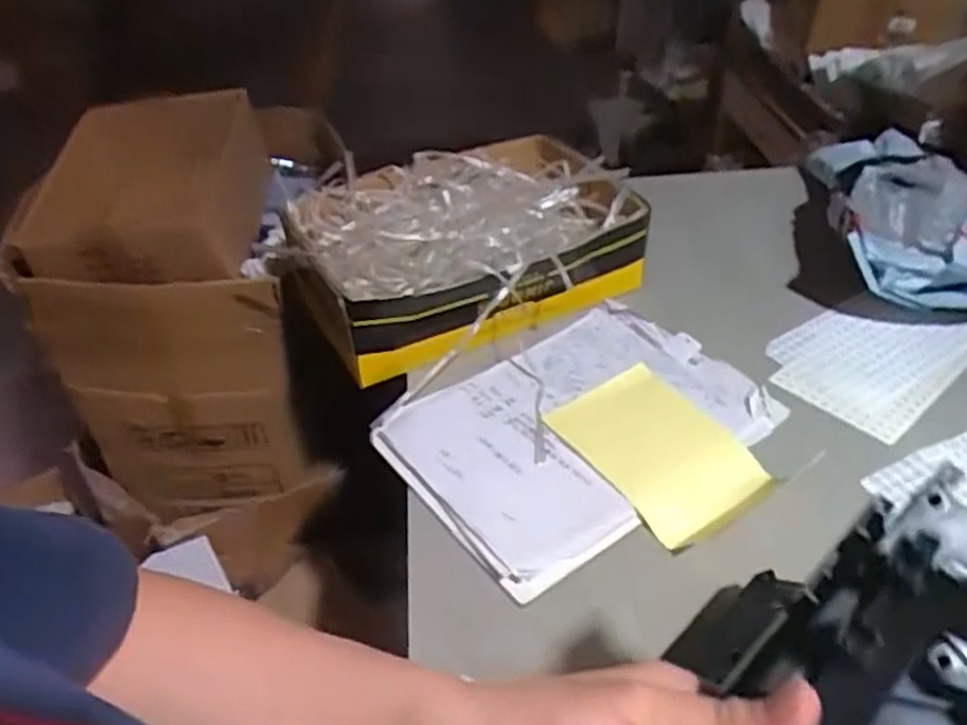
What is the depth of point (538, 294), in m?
0.82
